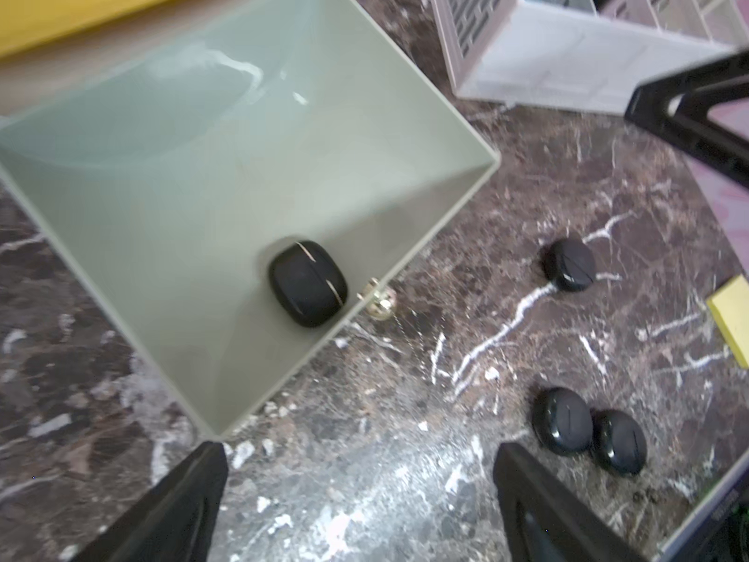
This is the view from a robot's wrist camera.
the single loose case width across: 1.9 in
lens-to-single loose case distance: 11.3 in
